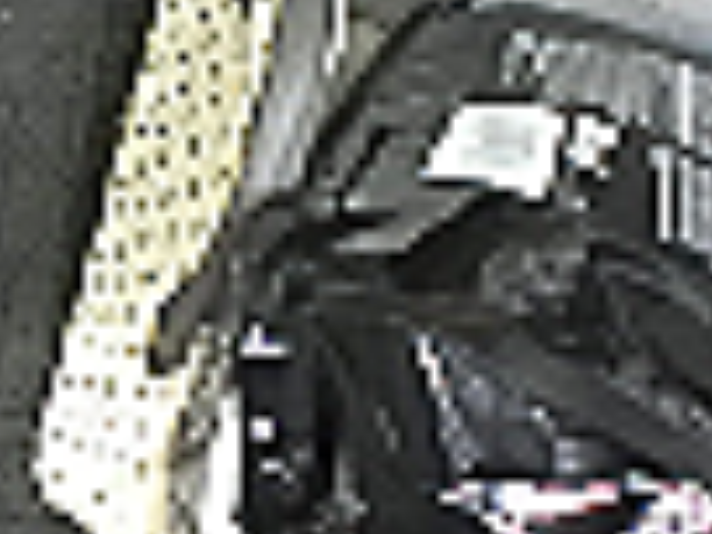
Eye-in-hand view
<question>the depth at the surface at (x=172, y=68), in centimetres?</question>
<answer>37.5 centimetres.</answer>
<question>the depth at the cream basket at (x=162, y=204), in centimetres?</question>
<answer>33.8 centimetres.</answer>
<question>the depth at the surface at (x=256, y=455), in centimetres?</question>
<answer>25.7 centimetres.</answer>
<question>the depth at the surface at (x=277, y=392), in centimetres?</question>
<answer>24.8 centimetres.</answer>
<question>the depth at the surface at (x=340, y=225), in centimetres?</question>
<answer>23.7 centimetres.</answer>
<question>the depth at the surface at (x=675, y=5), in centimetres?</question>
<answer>42.5 centimetres.</answer>
